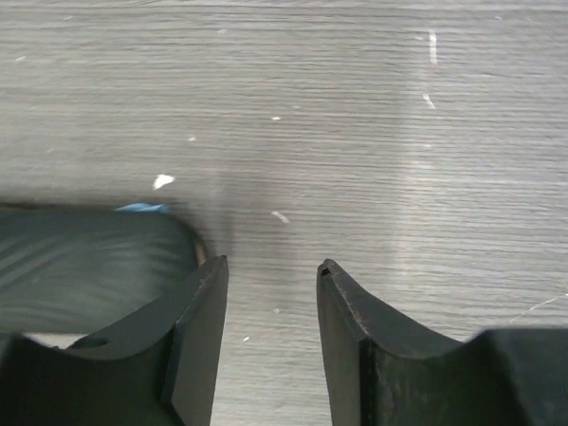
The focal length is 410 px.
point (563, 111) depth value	20.7 cm
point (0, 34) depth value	21.0 cm
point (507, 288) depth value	21.8 cm
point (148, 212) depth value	19.6 cm
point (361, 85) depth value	20.8 cm
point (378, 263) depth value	21.8 cm
